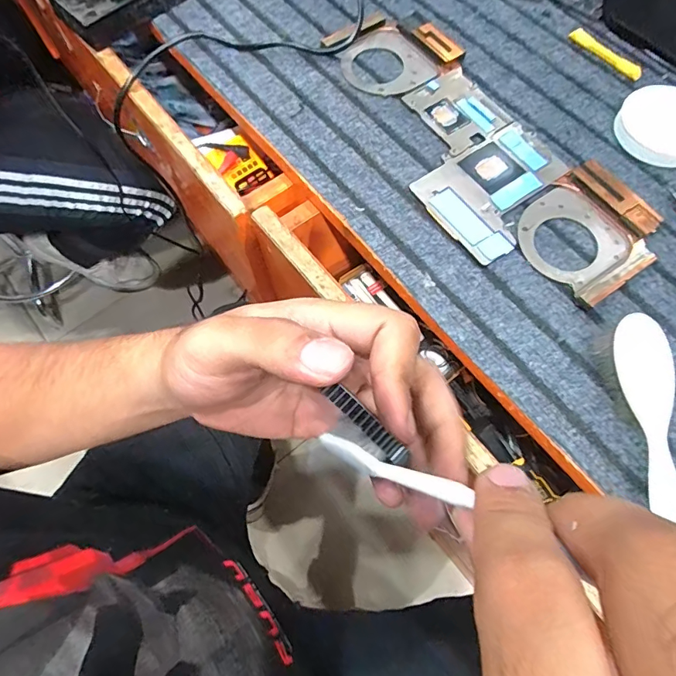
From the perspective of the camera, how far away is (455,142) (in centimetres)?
39.6

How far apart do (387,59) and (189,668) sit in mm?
518

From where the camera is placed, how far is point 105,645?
241mm

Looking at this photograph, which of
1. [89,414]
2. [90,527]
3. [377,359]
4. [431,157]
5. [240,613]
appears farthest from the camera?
[431,157]

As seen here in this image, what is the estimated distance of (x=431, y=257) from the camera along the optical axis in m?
0.36

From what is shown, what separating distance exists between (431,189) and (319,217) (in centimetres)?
10.4

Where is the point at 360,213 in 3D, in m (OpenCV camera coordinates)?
(0.018, -0.104, 0.374)

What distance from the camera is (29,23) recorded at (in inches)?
29.04

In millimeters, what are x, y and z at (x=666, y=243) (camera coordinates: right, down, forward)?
(261, -75, 357)

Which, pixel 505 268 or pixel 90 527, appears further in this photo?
pixel 505 268

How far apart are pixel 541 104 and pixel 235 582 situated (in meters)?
0.50

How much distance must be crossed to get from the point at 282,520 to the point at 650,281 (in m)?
0.87

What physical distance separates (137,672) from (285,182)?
0.38 metres

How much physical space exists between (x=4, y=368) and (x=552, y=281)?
0.38m

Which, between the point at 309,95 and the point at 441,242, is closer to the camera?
the point at 441,242

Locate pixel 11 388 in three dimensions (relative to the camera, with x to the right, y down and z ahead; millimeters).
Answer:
(-187, 29, 258)

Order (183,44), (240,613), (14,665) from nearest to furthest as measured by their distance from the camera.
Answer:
(14,665), (240,613), (183,44)

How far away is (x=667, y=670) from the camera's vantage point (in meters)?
0.07

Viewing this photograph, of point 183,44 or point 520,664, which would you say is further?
point 183,44

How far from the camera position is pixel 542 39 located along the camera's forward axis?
1.467 feet

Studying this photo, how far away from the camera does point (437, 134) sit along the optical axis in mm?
403

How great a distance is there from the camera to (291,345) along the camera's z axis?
154 mm

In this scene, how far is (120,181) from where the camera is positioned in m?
0.71
